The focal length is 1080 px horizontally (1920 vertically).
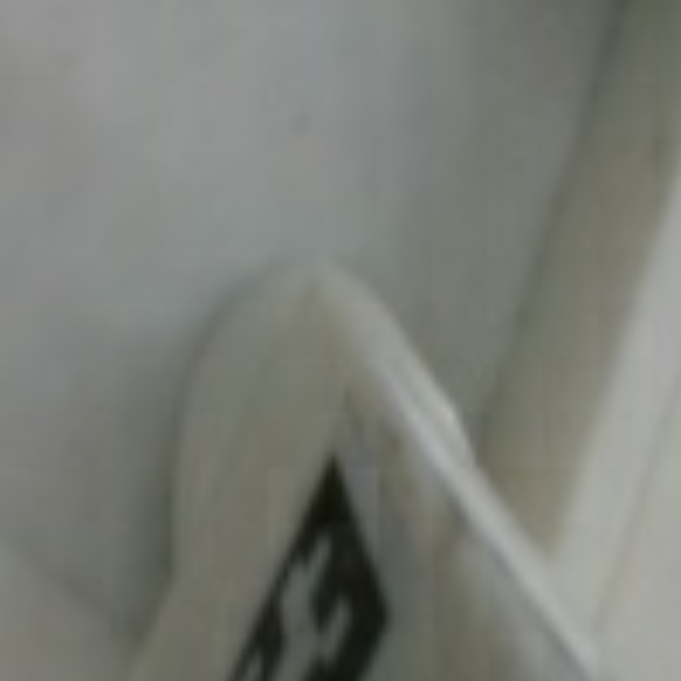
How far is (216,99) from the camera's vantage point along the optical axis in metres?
0.130

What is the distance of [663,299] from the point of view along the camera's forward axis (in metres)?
0.114

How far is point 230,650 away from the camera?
0.091 meters

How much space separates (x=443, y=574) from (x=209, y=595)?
0.041 metres

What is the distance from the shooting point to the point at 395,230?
136mm

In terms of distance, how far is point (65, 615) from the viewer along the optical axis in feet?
0.434

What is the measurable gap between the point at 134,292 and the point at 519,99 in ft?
0.163

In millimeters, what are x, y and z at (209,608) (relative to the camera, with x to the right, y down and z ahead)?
(-12, 14, 100)

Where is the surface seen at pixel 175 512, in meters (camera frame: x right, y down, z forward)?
(-0.021, 0.012, 0.136)

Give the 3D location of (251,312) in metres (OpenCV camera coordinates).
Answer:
(-0.011, -0.002, 0.132)

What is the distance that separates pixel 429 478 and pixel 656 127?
2.23 inches

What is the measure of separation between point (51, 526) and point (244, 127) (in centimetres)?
3.6

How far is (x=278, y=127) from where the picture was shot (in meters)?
0.132

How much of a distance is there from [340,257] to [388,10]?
0.060ft

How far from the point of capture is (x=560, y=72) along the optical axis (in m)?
0.137

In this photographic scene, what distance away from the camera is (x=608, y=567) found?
11.6 centimetres

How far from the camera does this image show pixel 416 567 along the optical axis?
0.225 ft

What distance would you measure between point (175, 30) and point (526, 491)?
0.051 meters
